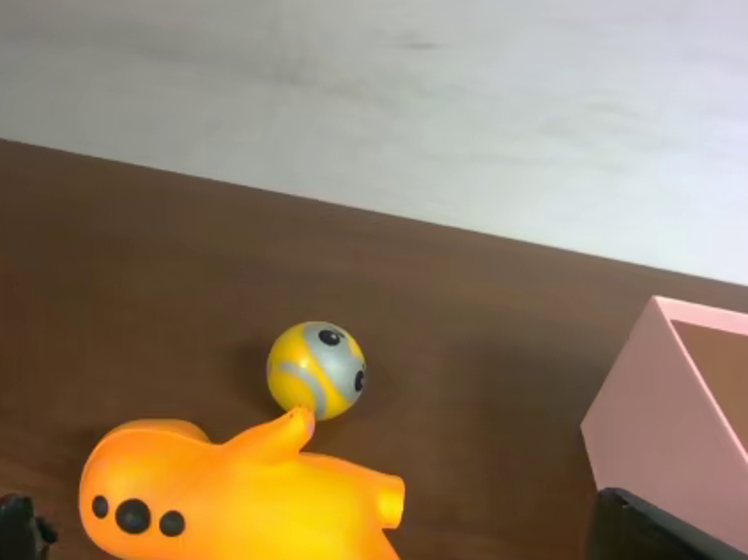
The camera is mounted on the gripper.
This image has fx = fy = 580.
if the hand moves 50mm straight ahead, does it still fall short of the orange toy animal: yes
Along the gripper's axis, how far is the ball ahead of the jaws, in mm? about 195mm
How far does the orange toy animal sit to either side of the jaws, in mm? 22mm to the left
